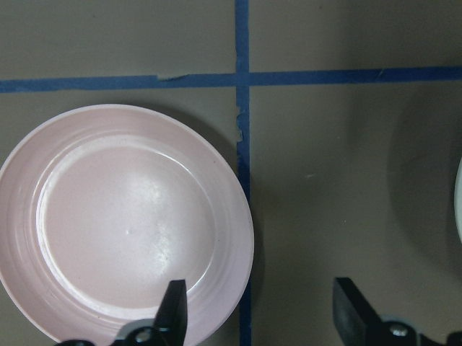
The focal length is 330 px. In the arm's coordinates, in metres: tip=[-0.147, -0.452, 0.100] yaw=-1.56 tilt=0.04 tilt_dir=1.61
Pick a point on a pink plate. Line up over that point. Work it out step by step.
Pink plate: pixel (120, 205)
Spot straight below the gripper: (255, 235)
Offset right in the picture: about -0.109 m
Offset up in the picture: about 0.022 m
Picture right, in the arm's axes = (cos(yaw), sin(yaw)) = (cos(-1.56), sin(-1.56)) = (0.011, -1.000)
Picture up, in the arm's axes = (-sin(yaw), cos(yaw)) = (1.000, 0.011)
Move = offset right * picture right + offset up * picture up = -0.109 * (0.011, -1.000) + 0.022 * (1.000, 0.011) = (0.021, 0.109) m
Goal = tip + move = (-0.147, -0.452) + (0.021, 0.109) = (-0.126, -0.343) m
Length of the move = sqrt(0.021^2 + 0.109^2) = 0.111 m
Lined up already (within 0.02 m)? 0.111 >= 0.02, so no
